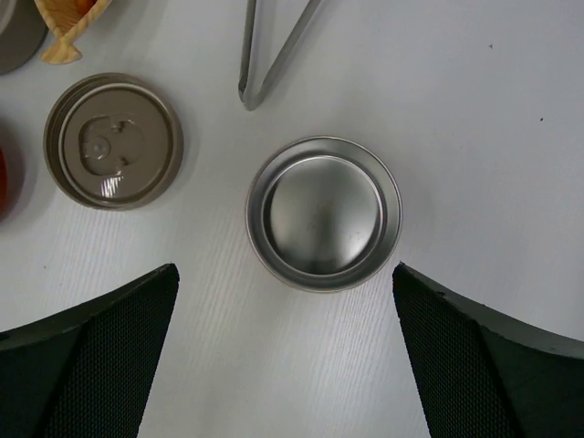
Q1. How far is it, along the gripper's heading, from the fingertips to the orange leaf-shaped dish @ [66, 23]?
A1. About 21.8 cm.

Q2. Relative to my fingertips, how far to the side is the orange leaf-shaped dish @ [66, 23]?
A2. Left: 17.3 cm.

